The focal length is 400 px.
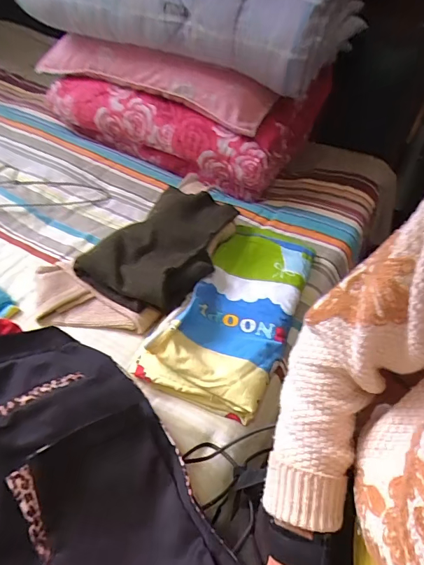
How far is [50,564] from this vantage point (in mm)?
391

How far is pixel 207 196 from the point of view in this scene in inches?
31.32

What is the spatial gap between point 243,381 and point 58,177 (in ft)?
2.062

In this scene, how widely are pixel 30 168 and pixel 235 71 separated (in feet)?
1.609

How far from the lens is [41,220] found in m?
0.801

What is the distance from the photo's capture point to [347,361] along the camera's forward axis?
1.103ft

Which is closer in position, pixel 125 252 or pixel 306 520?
pixel 306 520

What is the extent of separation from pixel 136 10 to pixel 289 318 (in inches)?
24.56

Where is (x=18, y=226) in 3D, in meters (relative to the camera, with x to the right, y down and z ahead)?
(-0.377, -0.110, 0.779)

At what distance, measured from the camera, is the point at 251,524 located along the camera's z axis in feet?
1.369

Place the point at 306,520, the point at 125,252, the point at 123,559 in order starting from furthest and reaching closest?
the point at 125,252, the point at 123,559, the point at 306,520

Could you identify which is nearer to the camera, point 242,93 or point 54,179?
point 242,93

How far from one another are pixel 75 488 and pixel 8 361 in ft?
0.604

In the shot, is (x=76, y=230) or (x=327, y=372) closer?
(x=327, y=372)

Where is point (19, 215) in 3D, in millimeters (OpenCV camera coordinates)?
(-383, -135, 796)

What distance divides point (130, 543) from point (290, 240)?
21.94 inches

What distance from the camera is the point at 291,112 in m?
0.882

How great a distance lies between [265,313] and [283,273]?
93 millimetres

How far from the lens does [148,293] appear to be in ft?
1.985

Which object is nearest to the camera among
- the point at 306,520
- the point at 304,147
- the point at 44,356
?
the point at 306,520

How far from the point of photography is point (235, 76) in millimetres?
781

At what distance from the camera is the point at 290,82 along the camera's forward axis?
2.494ft

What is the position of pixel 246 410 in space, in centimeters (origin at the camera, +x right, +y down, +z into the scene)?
(4.5, 16.6, 52.1)
